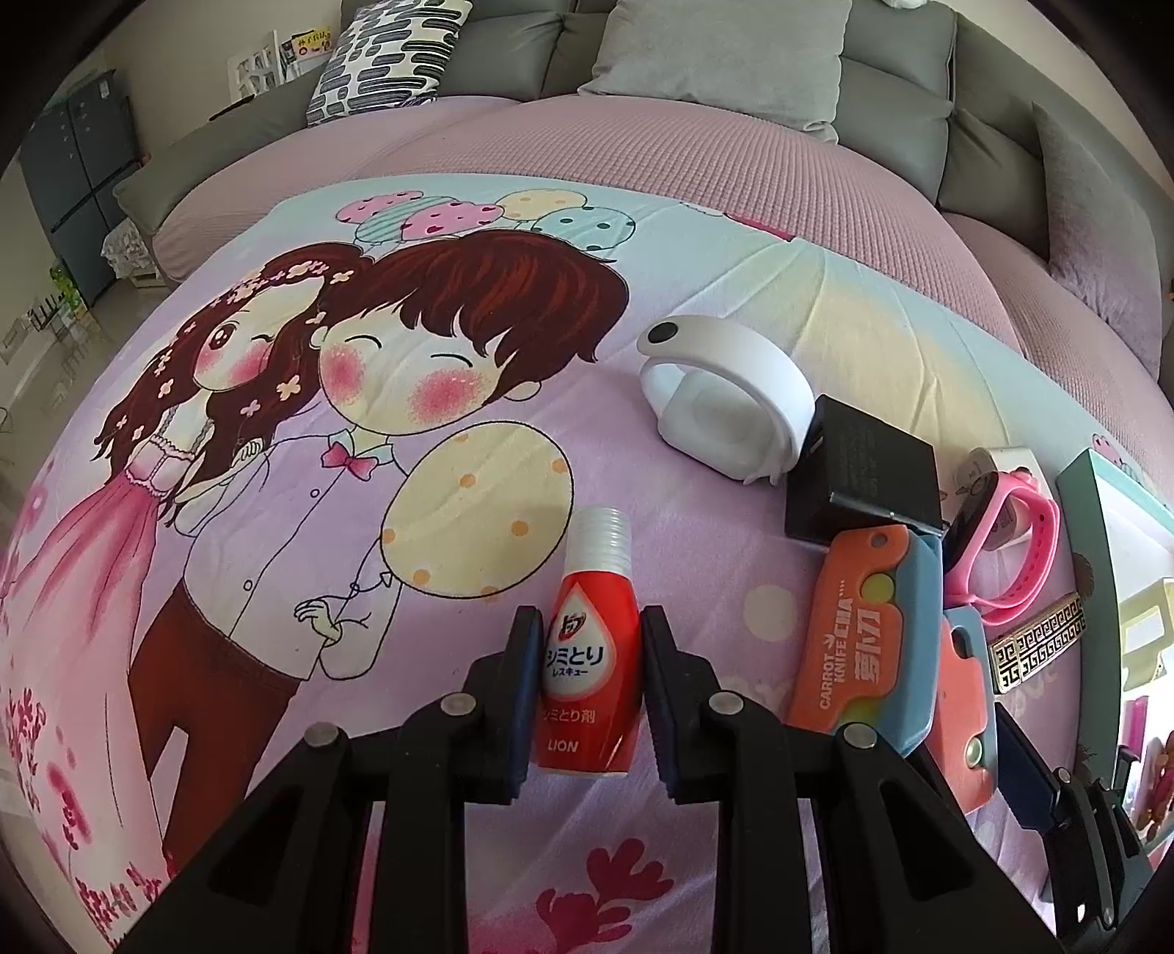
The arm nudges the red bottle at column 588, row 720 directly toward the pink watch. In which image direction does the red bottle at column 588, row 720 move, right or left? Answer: Right
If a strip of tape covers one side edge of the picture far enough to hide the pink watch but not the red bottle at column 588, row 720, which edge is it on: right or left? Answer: Right
